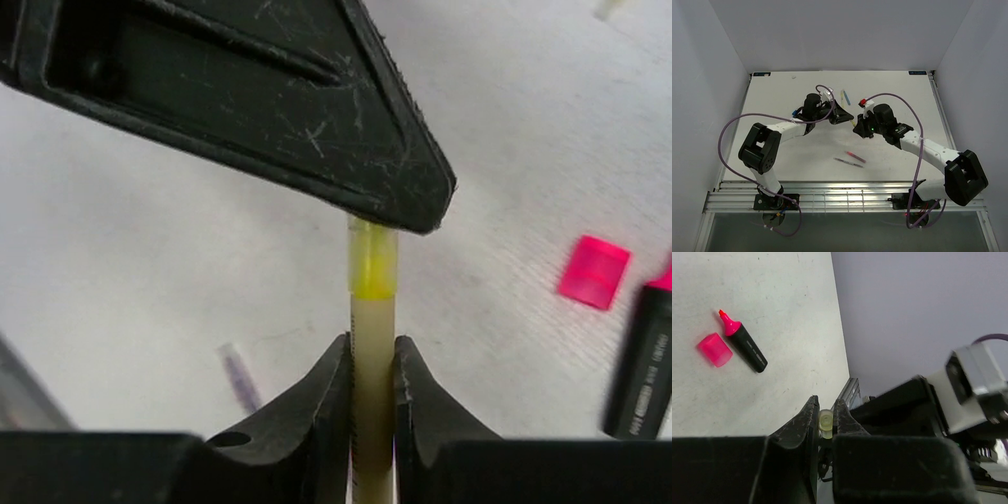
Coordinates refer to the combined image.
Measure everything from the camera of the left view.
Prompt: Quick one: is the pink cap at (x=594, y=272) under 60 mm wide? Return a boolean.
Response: True

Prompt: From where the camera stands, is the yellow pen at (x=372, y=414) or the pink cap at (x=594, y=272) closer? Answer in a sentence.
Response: Of the yellow pen at (x=372, y=414) and the pink cap at (x=594, y=272), the one in front from the camera's view is the yellow pen.

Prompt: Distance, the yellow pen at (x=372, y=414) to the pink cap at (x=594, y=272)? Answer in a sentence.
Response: A string stretched from the yellow pen at (x=372, y=414) to the pink cap at (x=594, y=272) would measure 15.8 cm.

